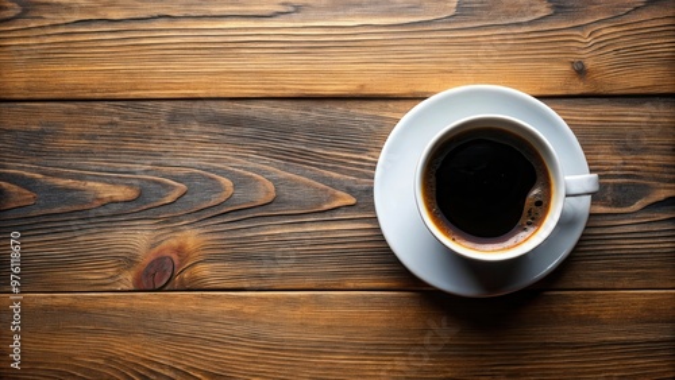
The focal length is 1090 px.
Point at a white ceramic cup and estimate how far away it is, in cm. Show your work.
Position in the image: (555, 178)
Edges: (415, 193), (598, 183)
Span in the image = sqrt((598 - 415)^2 + (193 - 183)^2) = 183 px
True span: about 11.8 cm
Distance from the camera = focal length * true span / span in the image = 1090 * 11.8 / 183 = 70.3 cm
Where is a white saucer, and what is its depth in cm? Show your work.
Position in the image: (412, 223)
Edges: (458, 88), (485, 295)
Span in the image = sqrt((485 - 458)^2 + (295 - 88)^2) = 209 px
True span: about 14.1 cm
Distance from the camera = focal length * true span / span in the image = 1090 * 14.1 / 209 = 73.5 cm
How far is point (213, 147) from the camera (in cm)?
77.1
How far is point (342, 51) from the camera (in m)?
0.77
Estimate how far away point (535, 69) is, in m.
0.77
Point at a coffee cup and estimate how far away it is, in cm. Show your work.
Position in the image: (493, 187)
Edges: (415, 183), (594, 192)
Span in the image = sqrt((594 - 415)^2 + (192 - 183)^2) = 179 px
True span: about 11.8 cm
Distance from the camera = focal length * true span / span in the image = 1090 * 11.8 / 179 = 71.9 cm
